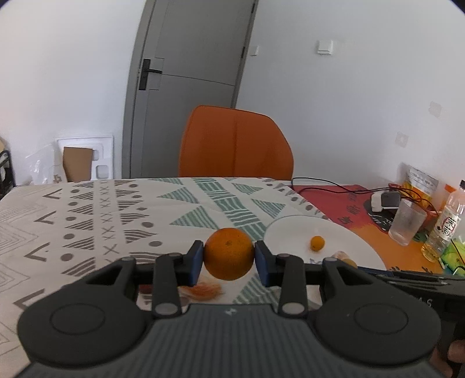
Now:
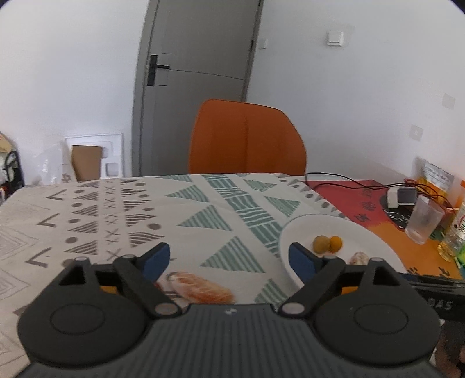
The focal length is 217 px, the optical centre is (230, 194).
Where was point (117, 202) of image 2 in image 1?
[112, 201]
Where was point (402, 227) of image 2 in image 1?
[386, 230]
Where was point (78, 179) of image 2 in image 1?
[68, 181]
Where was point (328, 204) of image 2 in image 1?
[312, 207]
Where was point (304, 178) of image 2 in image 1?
[290, 182]
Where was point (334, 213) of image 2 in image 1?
[317, 215]
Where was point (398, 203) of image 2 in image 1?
[382, 207]
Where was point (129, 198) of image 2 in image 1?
[123, 198]
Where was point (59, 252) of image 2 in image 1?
[57, 247]
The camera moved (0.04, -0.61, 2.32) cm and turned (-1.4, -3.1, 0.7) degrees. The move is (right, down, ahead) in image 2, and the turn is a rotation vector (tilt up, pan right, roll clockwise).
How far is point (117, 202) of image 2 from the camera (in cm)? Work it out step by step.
Same point in image 1: (112, 201)
Lens distortion: too large to triangulate
Depth by eye ≈ 33.0 cm
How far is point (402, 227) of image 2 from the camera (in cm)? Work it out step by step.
Same point in image 1: (386, 230)
Lens distortion: too large to triangulate
Depth by eye ≈ 42.7 cm
